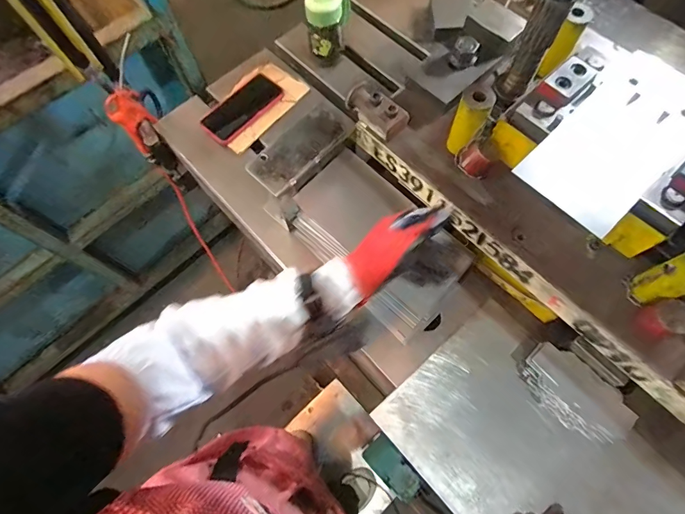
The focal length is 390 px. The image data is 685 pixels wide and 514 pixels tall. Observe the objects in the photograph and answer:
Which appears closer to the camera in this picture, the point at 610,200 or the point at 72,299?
the point at 610,200

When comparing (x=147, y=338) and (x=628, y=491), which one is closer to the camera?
(x=147, y=338)

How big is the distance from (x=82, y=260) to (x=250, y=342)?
121.8 centimetres

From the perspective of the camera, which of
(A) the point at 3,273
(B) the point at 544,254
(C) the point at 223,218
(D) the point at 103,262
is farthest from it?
(C) the point at 223,218

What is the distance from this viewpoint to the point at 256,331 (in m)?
0.390

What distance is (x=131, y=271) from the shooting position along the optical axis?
60.03 inches

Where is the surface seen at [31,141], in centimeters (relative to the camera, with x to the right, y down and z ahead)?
(-71.8, -26.7, 91.0)

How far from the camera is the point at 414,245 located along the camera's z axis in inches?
16.34

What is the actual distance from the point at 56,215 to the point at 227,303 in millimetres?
1002

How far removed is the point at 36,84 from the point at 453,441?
1024 millimetres

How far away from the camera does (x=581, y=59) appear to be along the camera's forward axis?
49.9 cm

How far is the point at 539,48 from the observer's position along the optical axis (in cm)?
47.2

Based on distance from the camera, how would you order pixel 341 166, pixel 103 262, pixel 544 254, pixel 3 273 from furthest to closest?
pixel 103 262 → pixel 3 273 → pixel 341 166 → pixel 544 254

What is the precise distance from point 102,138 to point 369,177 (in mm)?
846

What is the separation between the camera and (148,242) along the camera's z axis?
4.900 ft

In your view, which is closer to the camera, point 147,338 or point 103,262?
point 147,338

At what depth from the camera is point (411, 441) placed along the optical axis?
551 mm

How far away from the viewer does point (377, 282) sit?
0.408 meters

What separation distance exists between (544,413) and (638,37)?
114.5cm

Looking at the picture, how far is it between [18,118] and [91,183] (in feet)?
0.968

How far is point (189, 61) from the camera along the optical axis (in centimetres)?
103.4

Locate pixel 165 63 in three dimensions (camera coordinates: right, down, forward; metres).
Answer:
(-0.460, -0.500, 1.021)

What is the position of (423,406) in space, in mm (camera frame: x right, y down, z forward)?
(116, 215, 567)
